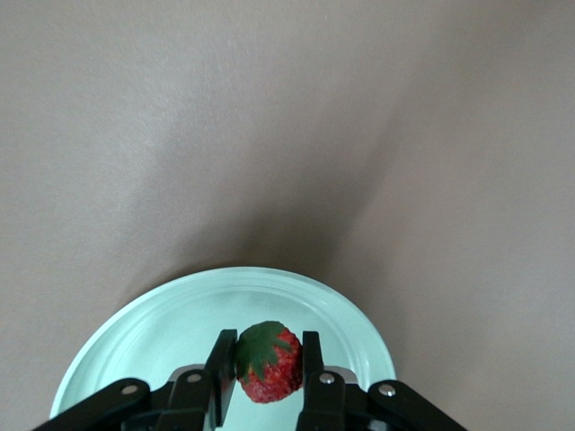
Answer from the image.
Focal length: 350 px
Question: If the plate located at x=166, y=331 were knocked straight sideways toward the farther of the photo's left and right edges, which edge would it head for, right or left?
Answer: right

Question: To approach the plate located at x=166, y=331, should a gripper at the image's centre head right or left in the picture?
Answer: left

